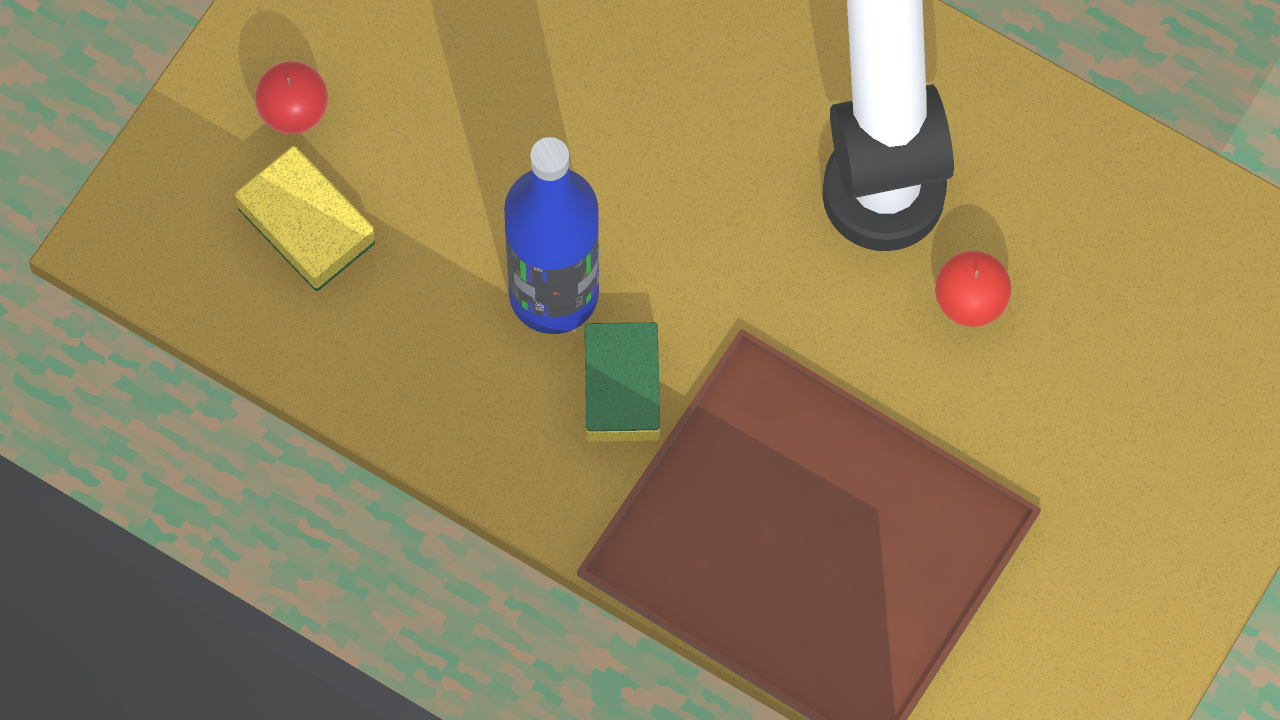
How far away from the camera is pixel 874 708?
3.728m

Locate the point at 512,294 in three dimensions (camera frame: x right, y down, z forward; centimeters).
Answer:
(-10.6, -5.5, 381.1)

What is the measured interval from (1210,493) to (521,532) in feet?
1.880

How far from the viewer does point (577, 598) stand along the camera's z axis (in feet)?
15.426

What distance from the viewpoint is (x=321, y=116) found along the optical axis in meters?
3.877

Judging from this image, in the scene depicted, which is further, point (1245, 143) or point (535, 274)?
point (1245, 143)

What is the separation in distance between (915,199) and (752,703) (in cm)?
95.9

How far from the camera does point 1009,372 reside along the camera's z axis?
3.832 metres

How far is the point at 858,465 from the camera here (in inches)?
149.59

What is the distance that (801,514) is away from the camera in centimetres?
378.4

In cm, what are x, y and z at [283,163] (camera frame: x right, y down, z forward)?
(-30.1, -16.6, 385.4)

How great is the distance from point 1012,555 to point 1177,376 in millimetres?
213

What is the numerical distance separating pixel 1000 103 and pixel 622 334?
39.5cm

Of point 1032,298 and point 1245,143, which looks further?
point 1245,143

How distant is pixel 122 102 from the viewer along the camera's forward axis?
4887 mm

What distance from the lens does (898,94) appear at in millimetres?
3690
